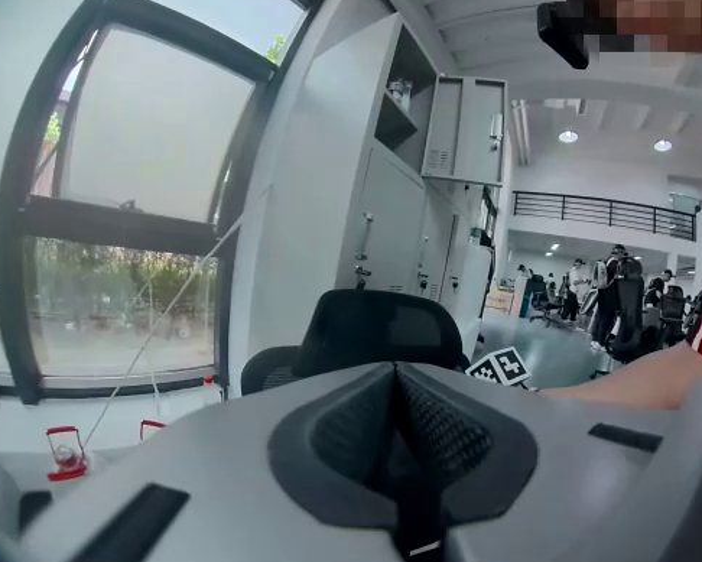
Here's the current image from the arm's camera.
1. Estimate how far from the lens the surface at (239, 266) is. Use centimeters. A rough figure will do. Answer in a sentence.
From where the picture was taken, the surface at (239, 266) is about 92cm away.
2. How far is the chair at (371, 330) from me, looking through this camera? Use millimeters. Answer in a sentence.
The chair at (371, 330) is at a depth of 428mm.
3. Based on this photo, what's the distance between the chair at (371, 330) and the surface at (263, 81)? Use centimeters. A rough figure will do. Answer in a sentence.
The segment joining the chair at (371, 330) and the surface at (263, 81) has a length of 124cm.
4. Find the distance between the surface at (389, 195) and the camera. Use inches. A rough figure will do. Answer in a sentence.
The range from the camera to the surface at (389, 195) is 21in.
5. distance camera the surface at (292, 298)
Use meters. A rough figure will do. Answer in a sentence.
The camera sees the surface at (292, 298) at a depth of 0.60m.
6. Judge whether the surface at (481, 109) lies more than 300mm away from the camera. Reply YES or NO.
YES
